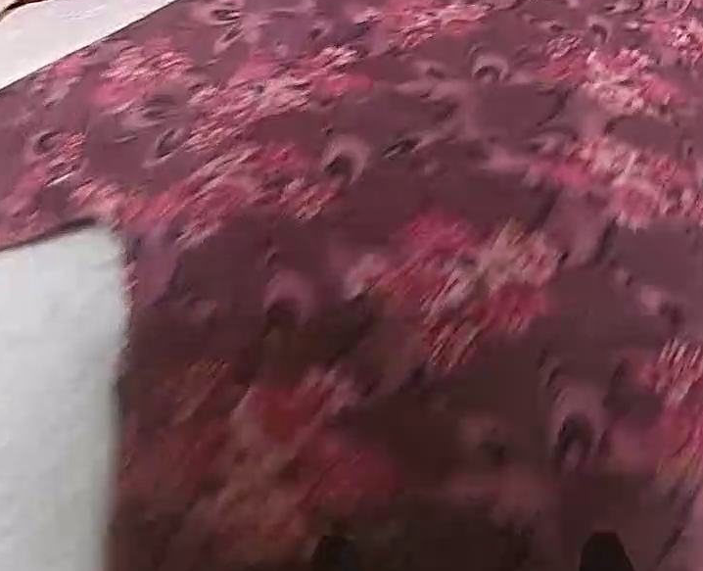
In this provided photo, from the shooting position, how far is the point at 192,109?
25.7 centimetres

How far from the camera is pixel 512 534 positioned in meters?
0.142

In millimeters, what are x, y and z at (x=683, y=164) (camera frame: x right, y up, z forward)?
(129, 54, 213)

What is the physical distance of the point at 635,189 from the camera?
20.3 cm

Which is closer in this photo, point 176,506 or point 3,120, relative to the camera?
point 176,506

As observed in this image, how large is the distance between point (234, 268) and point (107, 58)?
7.74 inches

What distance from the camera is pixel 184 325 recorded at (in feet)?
0.621

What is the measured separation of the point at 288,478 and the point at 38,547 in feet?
0.290

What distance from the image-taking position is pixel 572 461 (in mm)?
149

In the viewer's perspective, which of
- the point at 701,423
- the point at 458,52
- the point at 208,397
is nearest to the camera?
the point at 701,423

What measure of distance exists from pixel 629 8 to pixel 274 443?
0.938 feet

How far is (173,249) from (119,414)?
57 mm

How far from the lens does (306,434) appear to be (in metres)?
0.166

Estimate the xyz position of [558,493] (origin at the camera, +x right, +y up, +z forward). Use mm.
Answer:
(54, -54, 146)

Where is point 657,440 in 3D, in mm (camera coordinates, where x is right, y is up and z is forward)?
(83, -41, 146)

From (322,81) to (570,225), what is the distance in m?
0.128

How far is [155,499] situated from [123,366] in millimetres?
49

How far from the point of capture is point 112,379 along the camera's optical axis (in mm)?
192

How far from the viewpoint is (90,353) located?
19.9 centimetres

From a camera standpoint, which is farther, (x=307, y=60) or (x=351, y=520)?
(x=307, y=60)

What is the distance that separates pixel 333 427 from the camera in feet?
0.543

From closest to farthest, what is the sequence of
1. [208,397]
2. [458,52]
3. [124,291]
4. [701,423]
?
[701,423], [208,397], [124,291], [458,52]

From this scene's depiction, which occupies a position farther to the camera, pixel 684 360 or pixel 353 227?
pixel 353 227
